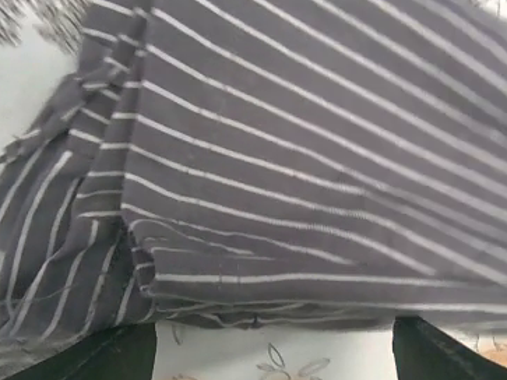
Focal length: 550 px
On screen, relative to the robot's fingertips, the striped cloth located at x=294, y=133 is higher.
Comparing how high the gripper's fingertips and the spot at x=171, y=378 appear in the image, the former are higher.
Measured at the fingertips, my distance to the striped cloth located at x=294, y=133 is 51 millimetres.
